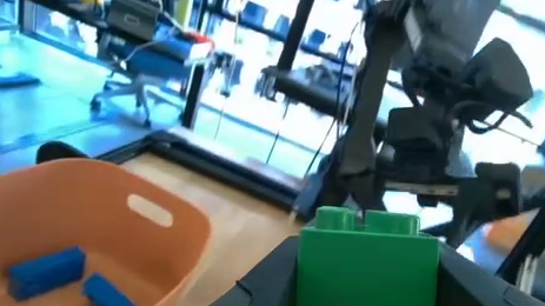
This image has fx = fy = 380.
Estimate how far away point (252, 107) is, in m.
3.480
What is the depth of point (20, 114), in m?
2.414
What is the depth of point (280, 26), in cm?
328.0
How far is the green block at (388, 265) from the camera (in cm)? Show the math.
Real span ≈ 3.2 cm
Endpoints: (298, 258), (437, 269)
Span in the image = sqrt((437 - 298)^2 + (269 - 258)^2) = 139 px
Distance = focal length * real span / span in the image = 380 * 3.2 / 139 = 8.7 cm
